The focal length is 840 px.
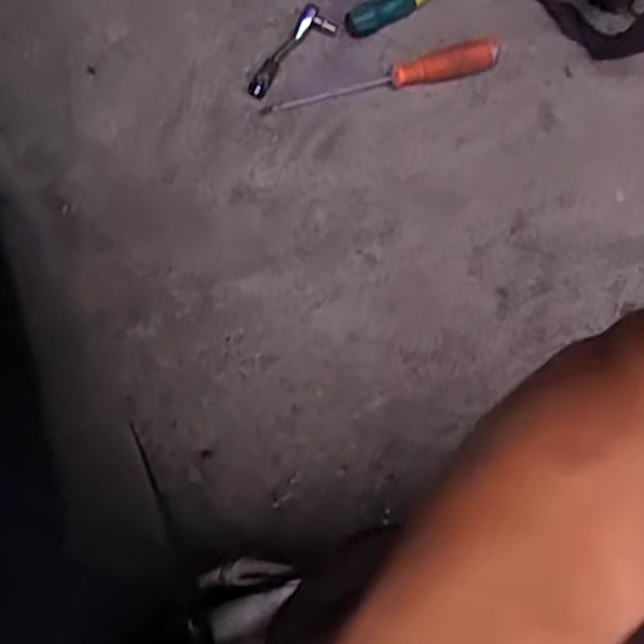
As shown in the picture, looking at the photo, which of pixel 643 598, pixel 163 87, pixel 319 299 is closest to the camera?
pixel 643 598

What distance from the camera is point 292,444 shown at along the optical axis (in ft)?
2.66

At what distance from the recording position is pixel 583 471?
237 mm

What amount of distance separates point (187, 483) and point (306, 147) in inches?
14.88

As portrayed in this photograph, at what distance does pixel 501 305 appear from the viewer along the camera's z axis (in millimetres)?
849

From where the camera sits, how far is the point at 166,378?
2.747 ft

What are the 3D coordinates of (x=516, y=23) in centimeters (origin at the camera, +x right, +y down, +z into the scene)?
(20.9, -32.1, 91.6)

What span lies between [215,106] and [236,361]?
0.979ft

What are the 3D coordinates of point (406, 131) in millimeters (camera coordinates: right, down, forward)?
(89, -202, 900)

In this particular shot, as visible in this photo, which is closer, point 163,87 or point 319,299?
point 319,299

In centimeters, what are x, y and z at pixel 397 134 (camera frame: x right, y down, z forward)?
(8.0, -19.9, 90.0)

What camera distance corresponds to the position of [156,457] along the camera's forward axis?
809 millimetres

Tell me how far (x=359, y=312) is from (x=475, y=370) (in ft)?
0.43

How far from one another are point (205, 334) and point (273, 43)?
34.5 cm

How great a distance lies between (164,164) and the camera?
95.7 centimetres

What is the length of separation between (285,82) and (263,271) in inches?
8.61

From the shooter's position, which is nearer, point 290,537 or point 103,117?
point 290,537

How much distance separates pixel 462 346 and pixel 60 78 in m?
0.54

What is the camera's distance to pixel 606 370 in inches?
11.28

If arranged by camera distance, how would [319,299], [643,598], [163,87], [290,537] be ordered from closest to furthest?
[643,598]
[290,537]
[319,299]
[163,87]

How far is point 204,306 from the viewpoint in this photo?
86.0cm

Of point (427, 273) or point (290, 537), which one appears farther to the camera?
point (427, 273)

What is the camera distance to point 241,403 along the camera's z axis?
0.83 m
